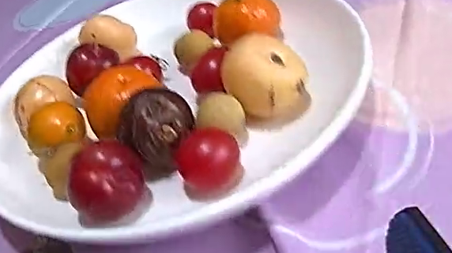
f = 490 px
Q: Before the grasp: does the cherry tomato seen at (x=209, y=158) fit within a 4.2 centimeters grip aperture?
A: yes
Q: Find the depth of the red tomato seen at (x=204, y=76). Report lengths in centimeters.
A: 29.1
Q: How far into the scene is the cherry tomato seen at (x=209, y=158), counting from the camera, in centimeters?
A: 22.9
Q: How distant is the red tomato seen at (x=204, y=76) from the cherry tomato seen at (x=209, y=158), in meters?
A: 0.073
